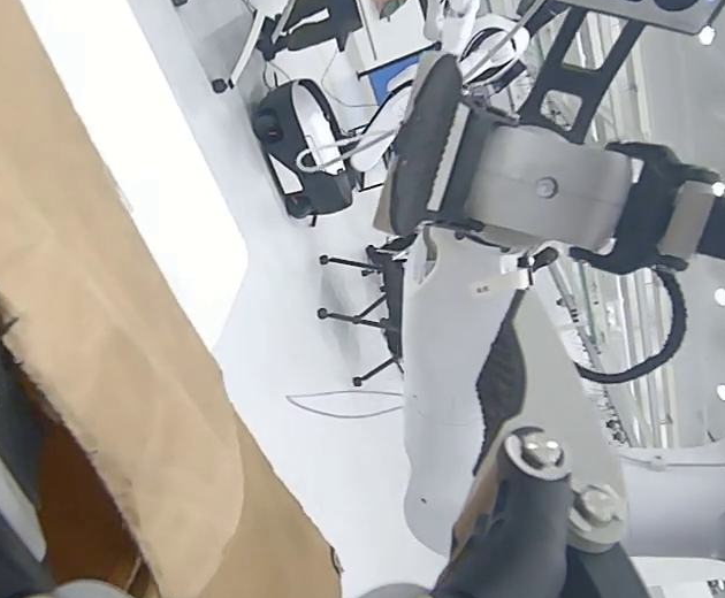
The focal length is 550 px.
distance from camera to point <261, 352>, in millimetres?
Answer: 2286 mm, roughly.
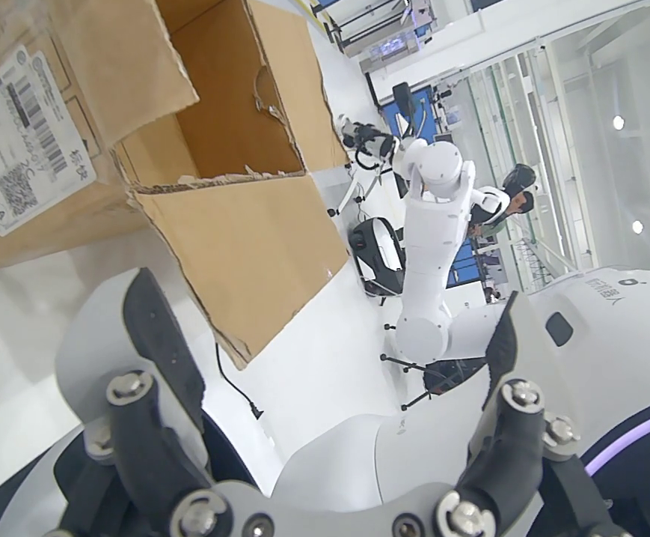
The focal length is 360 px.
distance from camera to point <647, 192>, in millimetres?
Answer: 5366 mm, roughly.
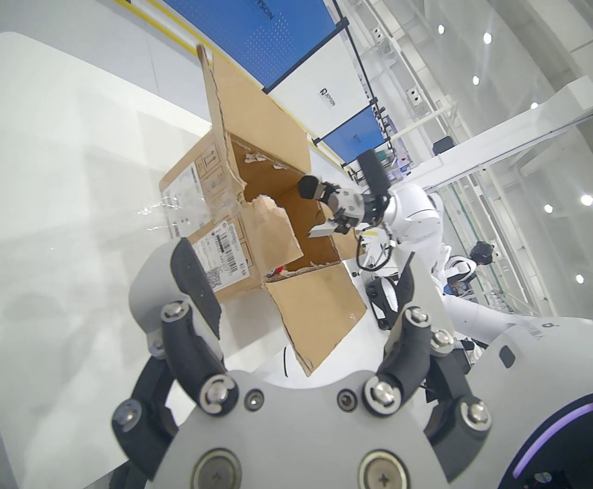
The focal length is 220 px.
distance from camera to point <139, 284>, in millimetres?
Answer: 84 mm, roughly.
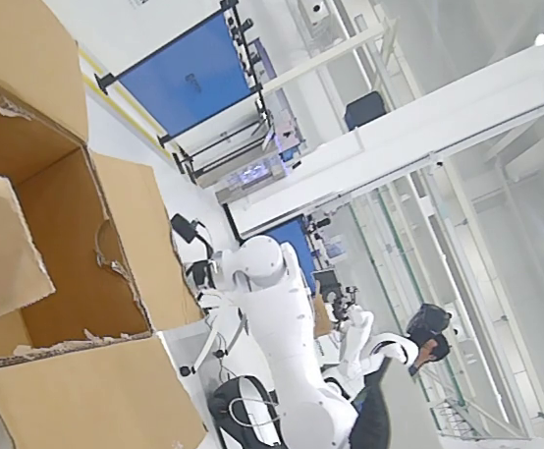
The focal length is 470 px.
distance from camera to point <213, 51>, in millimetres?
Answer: 3871 mm, roughly.
